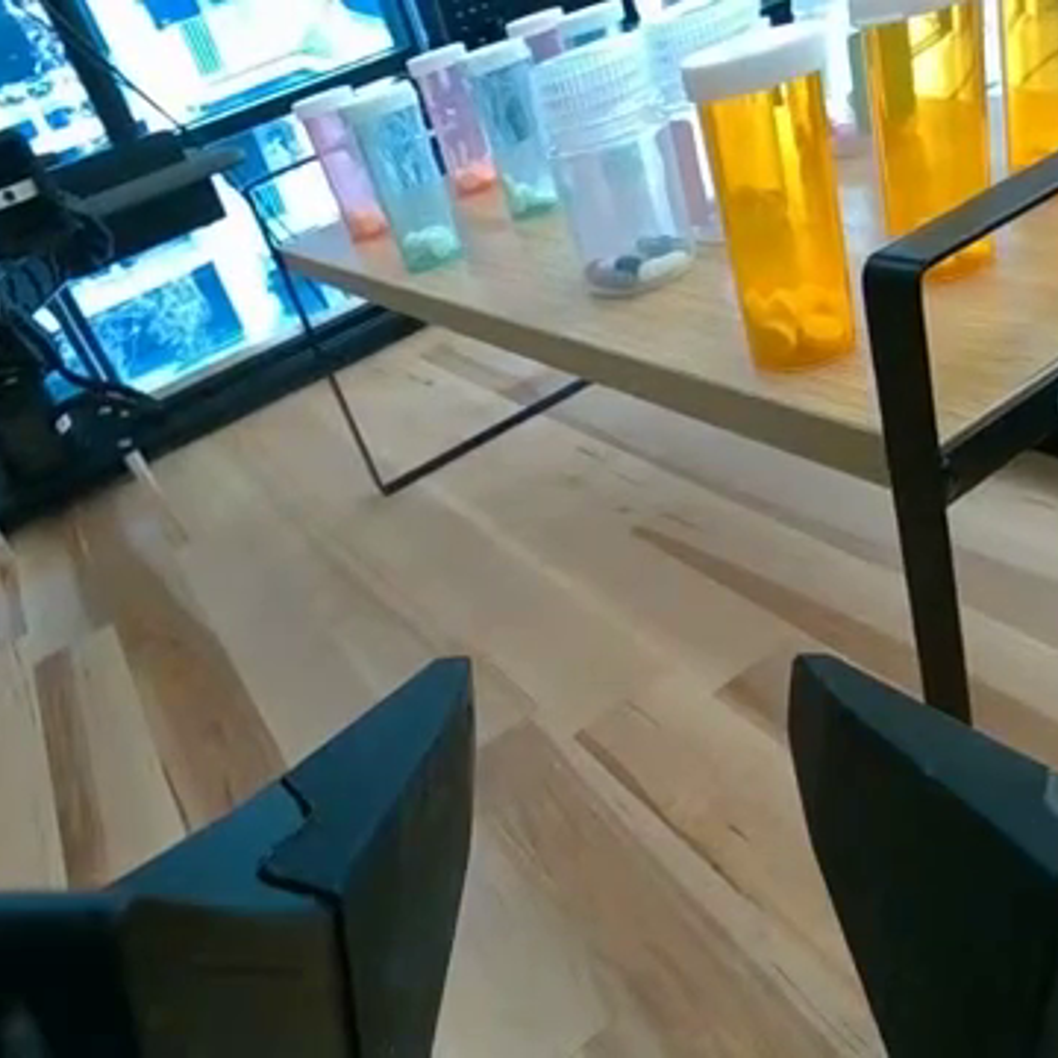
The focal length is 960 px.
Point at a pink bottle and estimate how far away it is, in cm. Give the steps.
Pixel: (318, 113)
Endpoints: (321, 95), (357, 238)
Size in pixels = √((357 - 321)² + (238 - 95)²) = 147 px
Real size ≈ 5.9 cm
Distance from the camera = focal length · real size / size in pixels = 960 · 5.9 / 147 = 38.5 cm
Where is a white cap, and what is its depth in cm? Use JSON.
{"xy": [768, 57], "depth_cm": 17.4}
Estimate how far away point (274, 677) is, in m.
0.420
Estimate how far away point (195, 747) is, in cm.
39.3
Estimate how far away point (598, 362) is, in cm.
24.2
